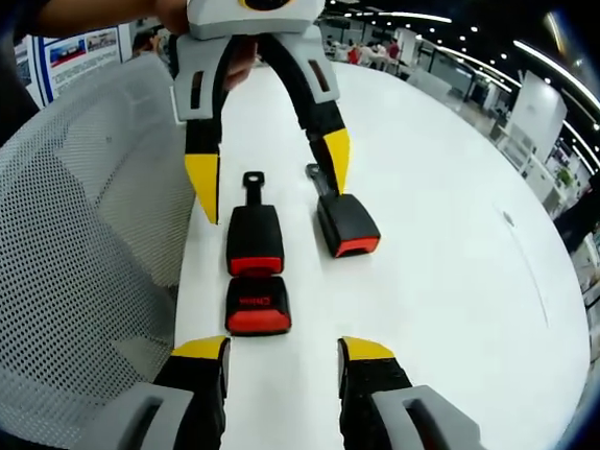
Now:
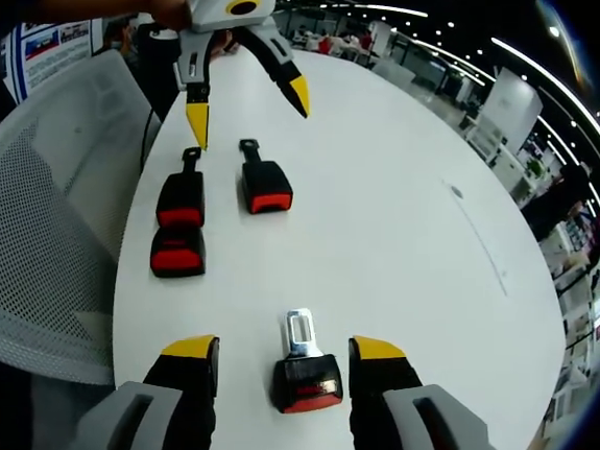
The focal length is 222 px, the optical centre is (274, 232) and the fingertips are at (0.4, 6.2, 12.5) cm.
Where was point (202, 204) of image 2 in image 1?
[282, 249]
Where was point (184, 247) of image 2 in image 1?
[268, 308]
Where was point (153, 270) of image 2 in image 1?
[228, 329]
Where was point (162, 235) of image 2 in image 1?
[237, 289]
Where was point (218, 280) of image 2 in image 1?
[305, 338]
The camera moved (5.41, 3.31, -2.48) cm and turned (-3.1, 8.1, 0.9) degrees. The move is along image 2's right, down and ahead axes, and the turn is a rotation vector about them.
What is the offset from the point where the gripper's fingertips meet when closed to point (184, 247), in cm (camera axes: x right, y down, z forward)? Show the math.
Same point in image 1: (268, 308)
Lens distortion: too large to triangulate
Estimated depth ~ 18.0 cm
Right of the camera ~ -7.8 cm
Down from the camera ~ 1.4 cm
From the fingertips = (right, down, depth) - fingertips = (-7.8, 1.4, 18.0) - (0.4, 6.2, 12.5) = (-8.2, -4.8, 5.5) cm
Between the fingers? no
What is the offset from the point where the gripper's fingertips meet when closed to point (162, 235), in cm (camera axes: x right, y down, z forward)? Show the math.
Same point in image 1: (237, 289)
Lens distortion: too large to triangulate
Estimated depth ~ 18.6 cm
Right of the camera ~ -10.3 cm
Down from the camera ~ 0.3 cm
From the fingertips = (right, down, depth) - fingertips = (-10.3, 0.3, 18.6) - (0.4, 6.2, 12.5) = (-10.7, -5.9, 6.1) cm
Between the fingers? no
